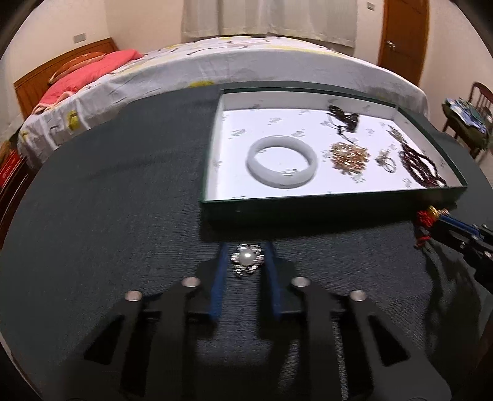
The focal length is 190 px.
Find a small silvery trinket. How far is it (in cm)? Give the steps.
Location: (249, 258)
Opposite edges: (243, 244), (251, 274)
Span in the image = sqrt((251 - 243)^2 + (274 - 244)^2) = 31 px
Real span: about 2.1 cm
Distance from the camera = focal length * real span / span in the image = 190 * 2.1 / 31 = 12.9 cm
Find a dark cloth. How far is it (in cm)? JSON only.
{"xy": [107, 221], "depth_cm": 14.6}
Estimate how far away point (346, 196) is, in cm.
11.3
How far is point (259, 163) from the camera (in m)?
0.172
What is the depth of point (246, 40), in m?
0.854
